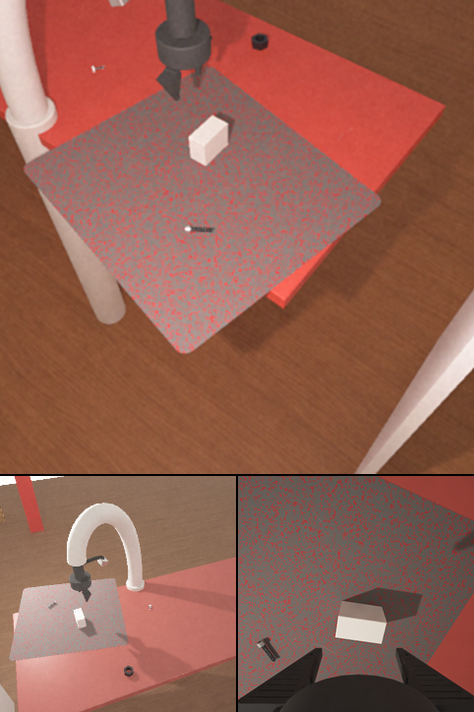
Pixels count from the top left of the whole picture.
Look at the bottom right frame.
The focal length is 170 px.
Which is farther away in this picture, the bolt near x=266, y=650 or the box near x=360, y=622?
My answer is the bolt.
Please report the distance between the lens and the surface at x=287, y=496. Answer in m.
0.227 m.
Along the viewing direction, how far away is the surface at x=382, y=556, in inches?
10.0 in, roughly.
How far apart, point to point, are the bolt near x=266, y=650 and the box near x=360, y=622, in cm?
18.5 cm or so.
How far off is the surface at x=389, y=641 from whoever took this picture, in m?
0.303 m from the camera.
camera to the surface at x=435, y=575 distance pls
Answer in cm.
I'd say 26.2 cm.
